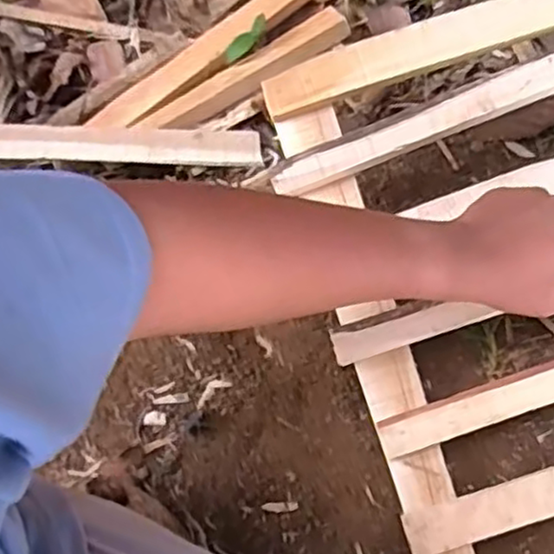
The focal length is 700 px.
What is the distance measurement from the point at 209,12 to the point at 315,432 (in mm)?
590

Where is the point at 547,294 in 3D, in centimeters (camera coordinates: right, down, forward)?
(21.2, 1.4, 52.1)

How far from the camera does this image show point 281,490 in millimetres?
637

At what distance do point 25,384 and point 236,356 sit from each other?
1.284ft

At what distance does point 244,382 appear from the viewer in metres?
0.66

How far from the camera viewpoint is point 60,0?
1.01 meters

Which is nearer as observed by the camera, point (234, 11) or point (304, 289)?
point (304, 289)

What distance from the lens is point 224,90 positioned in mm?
905

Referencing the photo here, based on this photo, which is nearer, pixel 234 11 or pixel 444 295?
pixel 444 295

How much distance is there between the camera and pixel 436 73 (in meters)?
0.82

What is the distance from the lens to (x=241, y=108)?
0.89 m

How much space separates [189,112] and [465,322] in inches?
18.70

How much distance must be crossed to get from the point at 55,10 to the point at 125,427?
596 millimetres

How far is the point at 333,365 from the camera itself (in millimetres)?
647

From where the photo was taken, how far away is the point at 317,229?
460 millimetres

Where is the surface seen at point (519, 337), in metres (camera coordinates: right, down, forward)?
(0.223, 0.055, 0.611)

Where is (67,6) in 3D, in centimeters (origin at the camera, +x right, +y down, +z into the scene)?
(-25.8, -33.9, 101.3)

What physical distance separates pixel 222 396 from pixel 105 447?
119 millimetres

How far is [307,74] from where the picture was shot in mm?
666

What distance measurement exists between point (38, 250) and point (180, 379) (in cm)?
38.6
